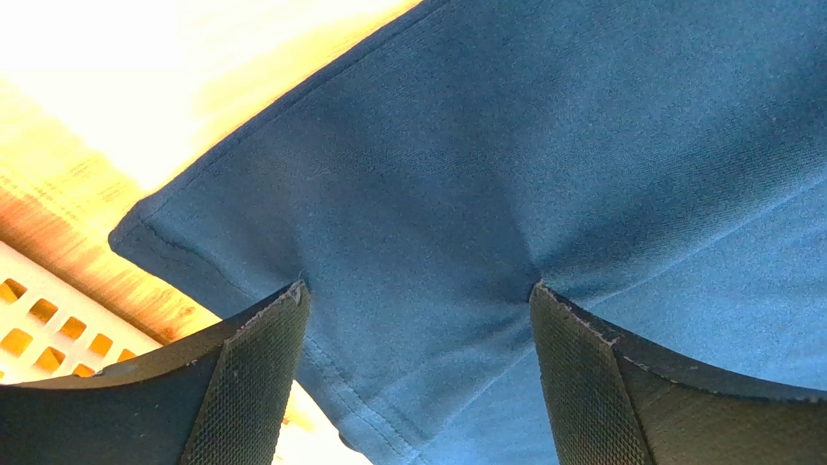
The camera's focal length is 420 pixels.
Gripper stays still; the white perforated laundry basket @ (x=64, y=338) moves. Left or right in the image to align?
right
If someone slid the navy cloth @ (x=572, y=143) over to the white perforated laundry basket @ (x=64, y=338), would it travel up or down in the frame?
down
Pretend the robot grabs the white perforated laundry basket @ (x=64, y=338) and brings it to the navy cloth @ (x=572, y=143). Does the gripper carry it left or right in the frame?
right
